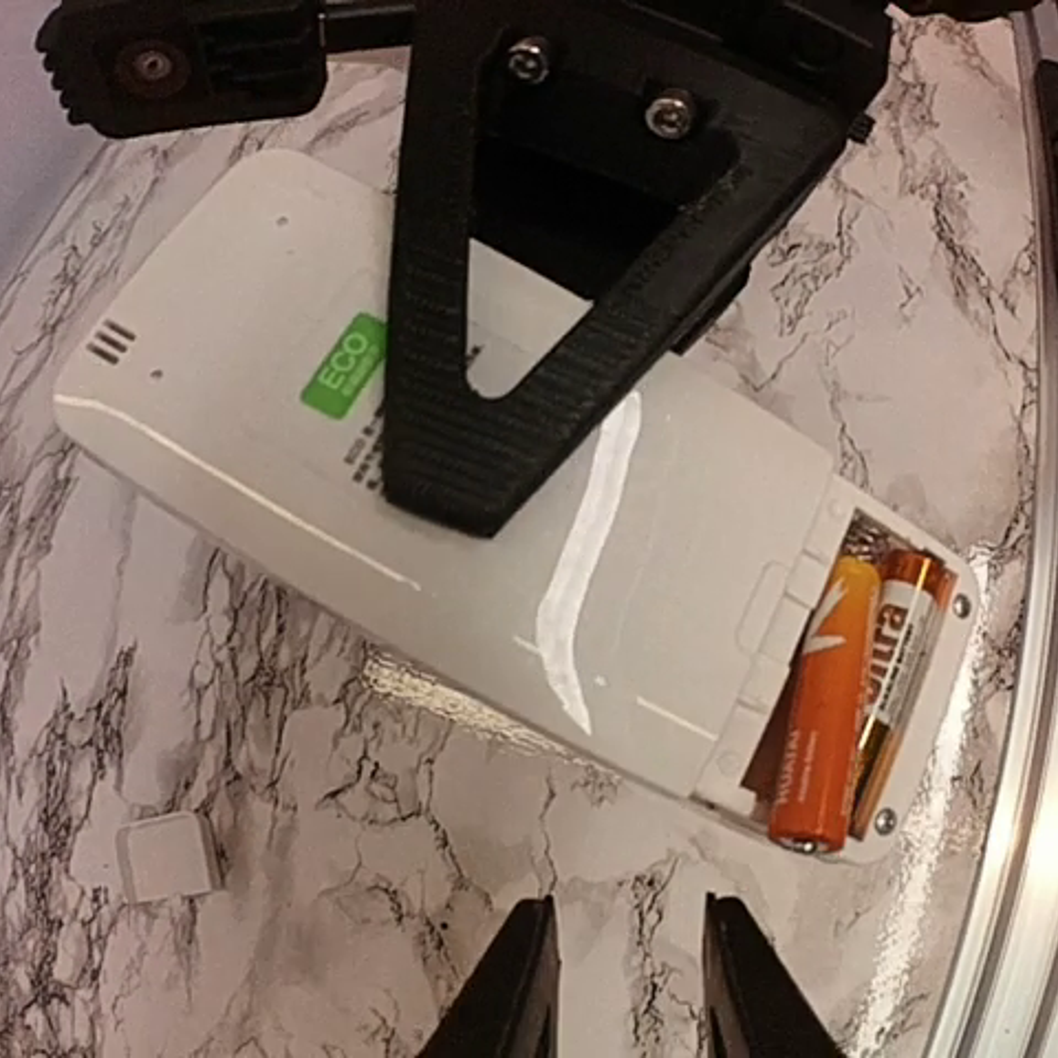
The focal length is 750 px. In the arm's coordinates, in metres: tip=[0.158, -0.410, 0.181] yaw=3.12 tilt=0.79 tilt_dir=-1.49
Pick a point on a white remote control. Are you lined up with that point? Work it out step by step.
White remote control: at (499, 578)
Spot straight below the gripper: (683, 862)
Offset right in the image ≈ -0.013 m
Offset up in the image ≈ 0.044 m
Image right, in the arm's axes = (cos(yaw), sin(yaw)) = (cos(3.12), sin(3.12)) = (-1.000, 0.022)
Image up, in the arm's axes = (-sin(yaw), cos(yaw)) = (-0.022, -1.000)
Move = offset right × image right + offset up × image up = -0.013 × (-1.000, 0.022) + 0.044 × (-0.022, -1.000) = (0.012, -0.044) m
New position = tip + move = (0.158, -0.410) + (0.012, -0.044) = (0.170, -0.454) m
Distance to move = √(0.012² + (-0.044)²) = 0.046 m
Lined up (within 0.02 m)? 0.046 ≥ 0.02, so no
